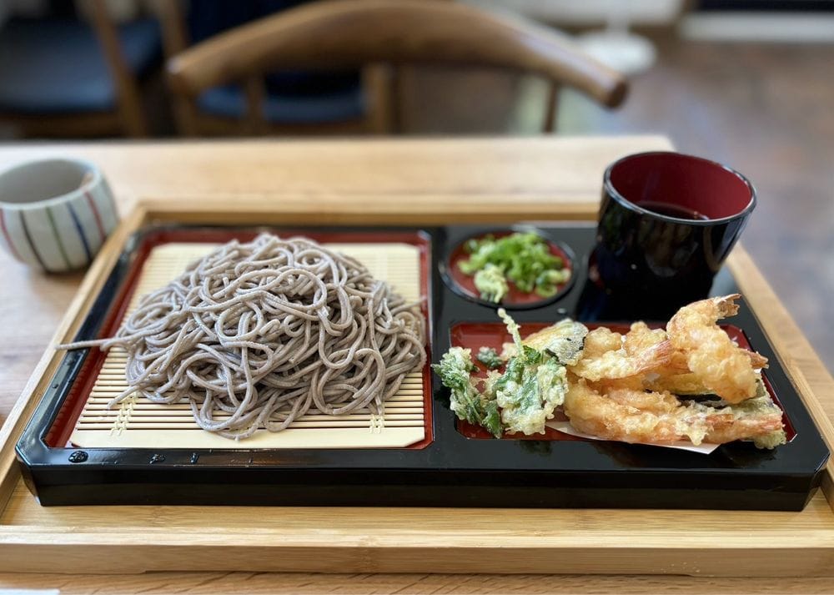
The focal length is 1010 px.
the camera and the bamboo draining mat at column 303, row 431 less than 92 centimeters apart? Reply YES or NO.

YES

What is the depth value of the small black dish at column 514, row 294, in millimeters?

601 millimeters

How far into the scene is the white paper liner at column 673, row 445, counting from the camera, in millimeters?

493 millimeters

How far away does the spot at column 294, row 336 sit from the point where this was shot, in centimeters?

52.4 centimeters

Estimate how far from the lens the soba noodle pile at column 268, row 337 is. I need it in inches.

20.4 inches

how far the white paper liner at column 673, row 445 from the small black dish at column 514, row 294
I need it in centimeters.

14.7 centimeters

